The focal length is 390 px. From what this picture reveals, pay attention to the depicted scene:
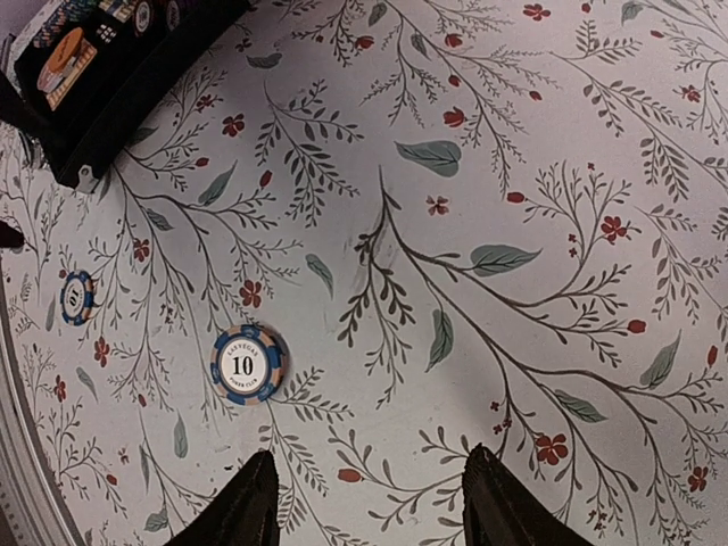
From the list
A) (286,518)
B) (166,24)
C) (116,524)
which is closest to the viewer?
(286,518)

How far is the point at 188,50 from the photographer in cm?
22.5

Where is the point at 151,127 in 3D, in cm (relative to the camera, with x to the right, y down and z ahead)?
(-15.1, -10.1, 23.3)

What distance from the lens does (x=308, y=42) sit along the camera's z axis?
21.6 cm

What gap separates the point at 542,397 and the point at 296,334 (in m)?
0.118

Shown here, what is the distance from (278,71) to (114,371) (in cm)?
21.6

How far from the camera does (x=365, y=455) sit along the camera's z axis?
0.166m

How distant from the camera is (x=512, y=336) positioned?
0.162 meters

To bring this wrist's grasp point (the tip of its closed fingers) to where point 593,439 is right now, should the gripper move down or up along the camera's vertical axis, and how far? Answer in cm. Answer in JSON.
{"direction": "down", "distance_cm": 2.4}

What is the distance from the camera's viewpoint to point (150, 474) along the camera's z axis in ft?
0.617

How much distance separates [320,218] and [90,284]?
0.563ft

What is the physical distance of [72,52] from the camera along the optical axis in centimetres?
23.3

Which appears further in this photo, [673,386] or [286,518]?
[286,518]

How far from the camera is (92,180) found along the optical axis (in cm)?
23.1

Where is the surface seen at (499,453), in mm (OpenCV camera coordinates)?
(60, 81, 153)

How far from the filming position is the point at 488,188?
0.576ft

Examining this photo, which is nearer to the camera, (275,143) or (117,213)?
(275,143)

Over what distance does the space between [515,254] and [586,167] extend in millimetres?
60

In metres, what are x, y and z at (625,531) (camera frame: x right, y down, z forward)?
(0.127, 0.127, 0.130)

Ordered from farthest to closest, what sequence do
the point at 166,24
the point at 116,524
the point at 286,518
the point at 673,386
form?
the point at 166,24
the point at 116,524
the point at 286,518
the point at 673,386

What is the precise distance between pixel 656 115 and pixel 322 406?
235 millimetres

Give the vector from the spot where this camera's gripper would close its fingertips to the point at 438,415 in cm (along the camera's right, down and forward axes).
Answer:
(3.1, 1.2, 6.9)

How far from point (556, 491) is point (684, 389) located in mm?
79

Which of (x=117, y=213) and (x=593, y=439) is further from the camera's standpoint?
(x=117, y=213)

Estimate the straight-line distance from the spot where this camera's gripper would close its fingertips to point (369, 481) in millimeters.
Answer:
84

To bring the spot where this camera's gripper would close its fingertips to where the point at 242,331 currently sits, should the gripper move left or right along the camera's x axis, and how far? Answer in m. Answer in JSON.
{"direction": "left", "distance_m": 0.062}

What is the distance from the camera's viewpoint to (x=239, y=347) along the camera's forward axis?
18.2 cm
